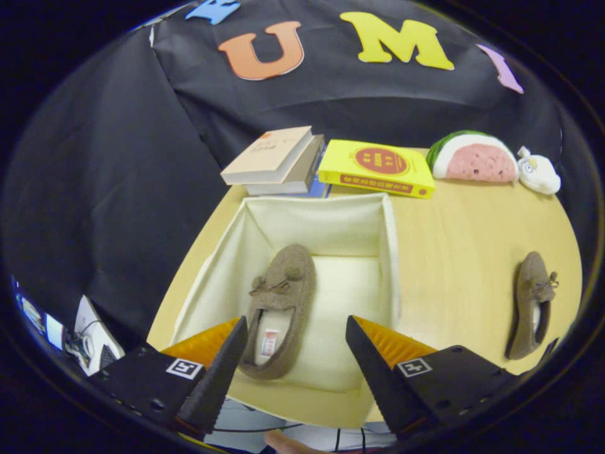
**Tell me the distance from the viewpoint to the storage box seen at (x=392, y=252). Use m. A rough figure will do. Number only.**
0.17

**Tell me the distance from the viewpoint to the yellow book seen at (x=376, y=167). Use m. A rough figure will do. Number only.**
0.41

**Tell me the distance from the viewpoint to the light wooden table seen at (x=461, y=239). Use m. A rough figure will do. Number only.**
0.30

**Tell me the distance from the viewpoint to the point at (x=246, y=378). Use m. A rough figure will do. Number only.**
0.20

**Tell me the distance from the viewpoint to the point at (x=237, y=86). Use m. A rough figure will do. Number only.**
0.57

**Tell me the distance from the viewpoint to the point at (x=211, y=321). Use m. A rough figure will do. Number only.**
0.18

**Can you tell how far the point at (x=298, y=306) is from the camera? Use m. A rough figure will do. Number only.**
0.24

